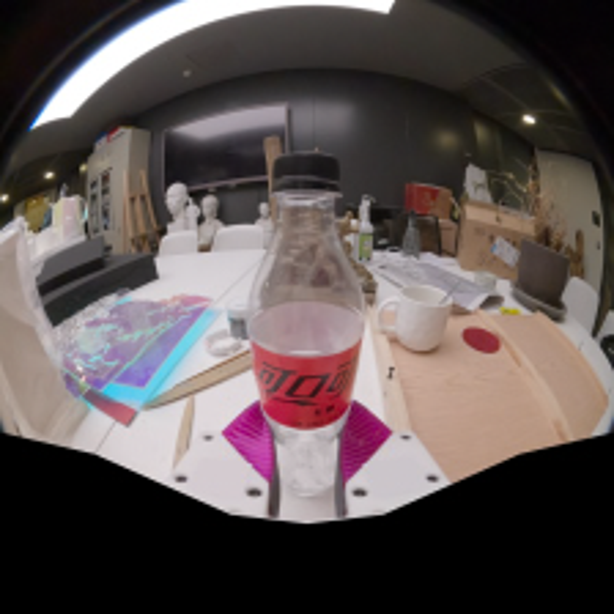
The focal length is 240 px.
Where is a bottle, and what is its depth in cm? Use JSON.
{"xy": [305, 322], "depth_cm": 7.6}
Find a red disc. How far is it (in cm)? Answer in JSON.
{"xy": [481, 341], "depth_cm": 36.4}
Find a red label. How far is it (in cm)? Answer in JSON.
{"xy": [294, 390], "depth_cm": 8.6}
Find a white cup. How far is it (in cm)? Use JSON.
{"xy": [420, 322], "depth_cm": 32.1}
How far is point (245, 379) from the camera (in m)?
0.315
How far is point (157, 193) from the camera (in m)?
2.207
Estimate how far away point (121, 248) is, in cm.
194.1
